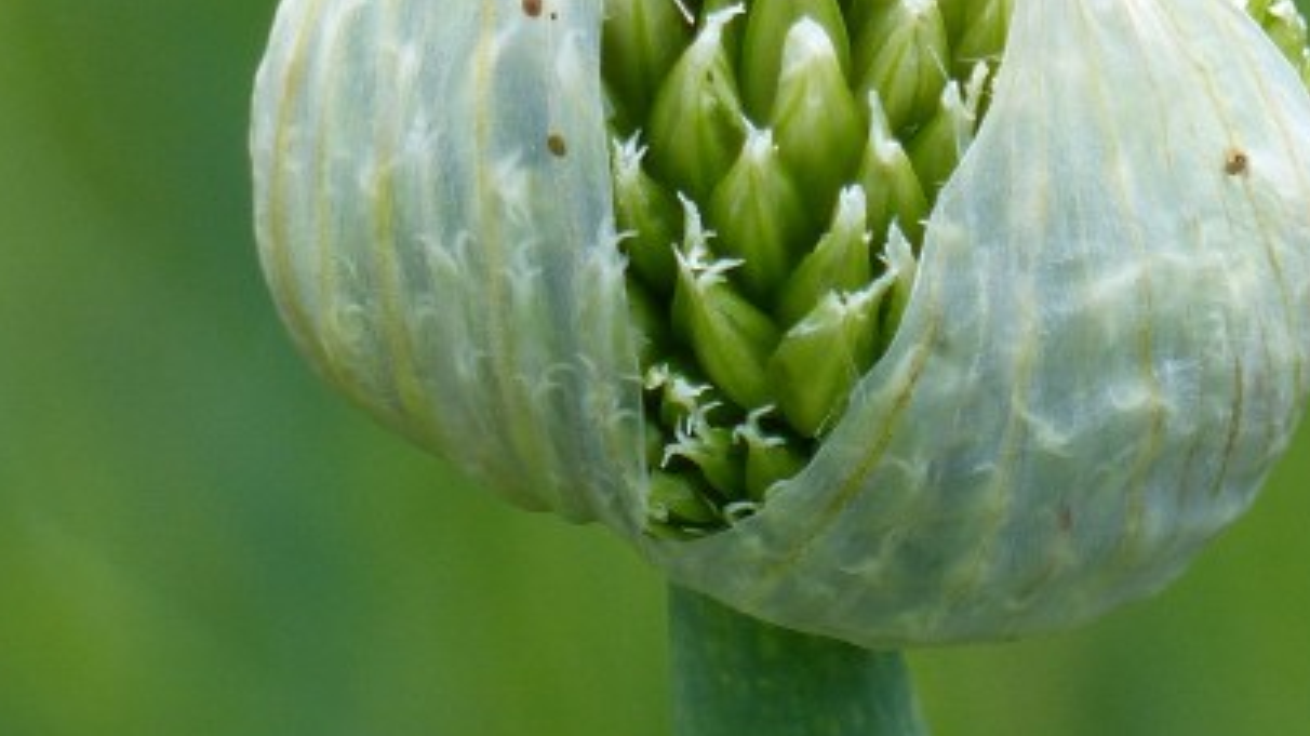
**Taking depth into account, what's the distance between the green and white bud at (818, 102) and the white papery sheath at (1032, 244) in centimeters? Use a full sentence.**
The green and white bud at (818, 102) and the white papery sheath at (1032, 244) sit about 0.9 cm from each other.

